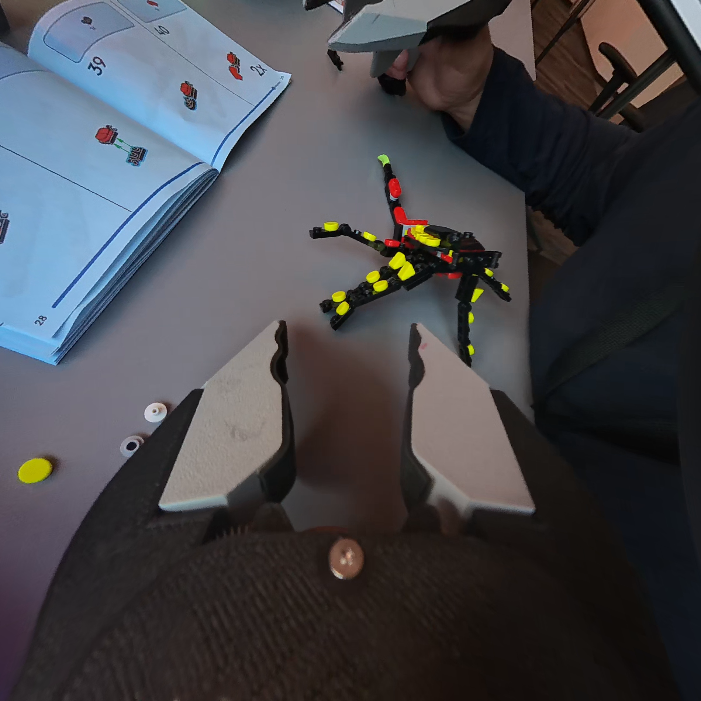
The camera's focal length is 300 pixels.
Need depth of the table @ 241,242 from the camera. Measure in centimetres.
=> It's about 17 centimetres away.
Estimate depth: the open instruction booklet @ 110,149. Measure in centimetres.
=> Around 14 centimetres.
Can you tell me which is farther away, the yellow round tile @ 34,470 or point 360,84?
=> Point 360,84 sits farther back.
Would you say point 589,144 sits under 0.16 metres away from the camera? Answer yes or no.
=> No
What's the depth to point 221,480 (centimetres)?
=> Close to 7 centimetres.
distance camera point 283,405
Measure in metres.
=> 0.09 metres.
